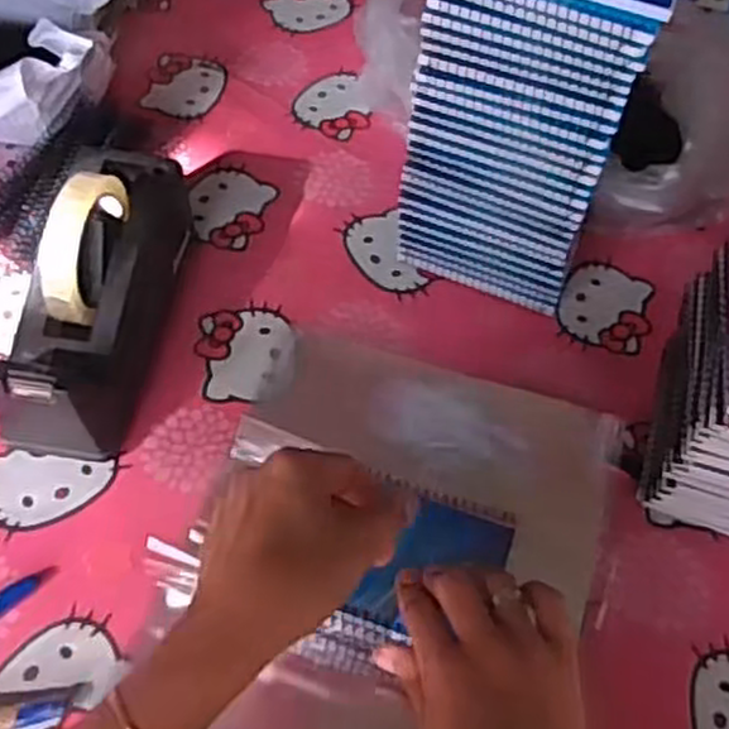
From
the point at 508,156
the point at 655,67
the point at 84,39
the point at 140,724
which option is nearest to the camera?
the point at 140,724

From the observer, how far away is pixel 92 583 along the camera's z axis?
0.606 m

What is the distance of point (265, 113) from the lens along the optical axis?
0.820 m

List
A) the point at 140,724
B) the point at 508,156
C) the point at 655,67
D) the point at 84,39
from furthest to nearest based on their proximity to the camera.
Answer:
1. the point at 655,67
2. the point at 84,39
3. the point at 508,156
4. the point at 140,724

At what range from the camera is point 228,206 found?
76.0 cm

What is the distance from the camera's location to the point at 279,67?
33.39 inches

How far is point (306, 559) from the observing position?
0.421m

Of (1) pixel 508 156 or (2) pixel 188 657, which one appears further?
(1) pixel 508 156

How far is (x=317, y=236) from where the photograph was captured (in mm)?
750

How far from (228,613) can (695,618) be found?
33.9cm

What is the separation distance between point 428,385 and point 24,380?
10.63 inches

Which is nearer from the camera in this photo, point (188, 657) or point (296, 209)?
point (188, 657)

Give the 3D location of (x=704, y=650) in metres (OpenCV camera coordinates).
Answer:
(0.215, 0.177, 0.595)

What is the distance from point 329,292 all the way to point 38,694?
0.327 m

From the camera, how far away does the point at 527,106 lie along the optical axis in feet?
1.839

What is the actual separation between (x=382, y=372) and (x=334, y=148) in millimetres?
233

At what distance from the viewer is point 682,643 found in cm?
59.6

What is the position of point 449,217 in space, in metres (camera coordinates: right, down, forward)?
(0.064, -0.112, 0.680)

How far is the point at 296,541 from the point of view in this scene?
423 millimetres

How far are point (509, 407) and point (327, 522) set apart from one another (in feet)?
0.822

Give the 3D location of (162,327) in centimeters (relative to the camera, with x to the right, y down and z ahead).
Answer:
(-14.9, -3.0, 69.0)

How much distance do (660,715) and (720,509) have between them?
131mm
